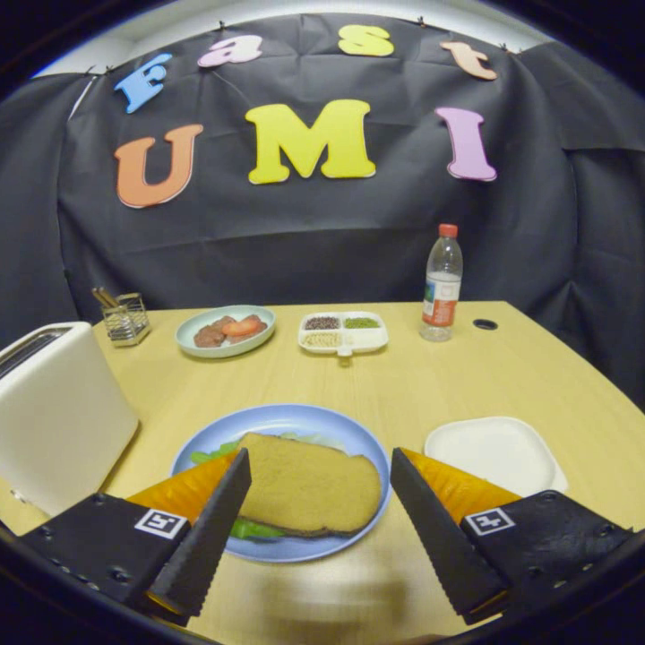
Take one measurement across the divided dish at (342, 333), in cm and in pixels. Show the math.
Physical size: about 17.0 cm
Edge pixels: (297, 335), (388, 335)
Size in pixels = 388 - 297 = 91 px
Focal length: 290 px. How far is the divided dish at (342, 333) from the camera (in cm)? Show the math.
Distance = focal length * physical size / size in pixels = 290 * 17.0 / 91 = 54.2 cm
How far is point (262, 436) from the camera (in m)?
0.244
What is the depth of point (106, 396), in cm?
23.8
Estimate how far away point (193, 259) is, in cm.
77.8
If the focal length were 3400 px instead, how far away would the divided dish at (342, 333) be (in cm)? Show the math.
Distance = focal length * physical size / size in pixels = 3400 * 17.0 / 91 = 635.2 cm
